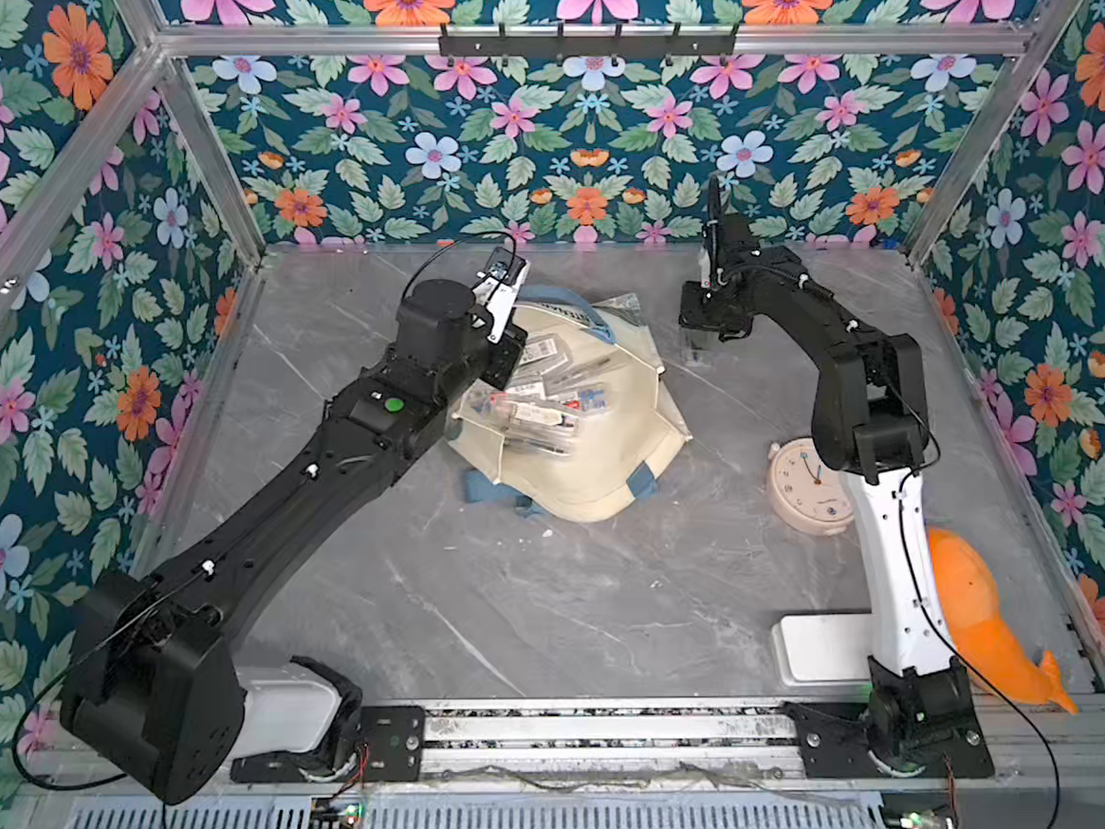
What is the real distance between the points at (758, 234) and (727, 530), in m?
0.563
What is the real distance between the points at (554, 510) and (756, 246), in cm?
43.1
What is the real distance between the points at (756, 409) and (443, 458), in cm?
46.2
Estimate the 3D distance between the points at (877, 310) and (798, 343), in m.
0.468
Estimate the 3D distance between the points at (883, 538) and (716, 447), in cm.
33.4
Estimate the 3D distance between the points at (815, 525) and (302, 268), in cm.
92.3
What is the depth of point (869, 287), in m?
1.176
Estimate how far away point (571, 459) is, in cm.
95.3
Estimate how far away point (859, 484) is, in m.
0.671
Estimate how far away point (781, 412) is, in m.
1.029
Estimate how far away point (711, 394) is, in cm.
105.0
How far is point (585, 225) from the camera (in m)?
1.238
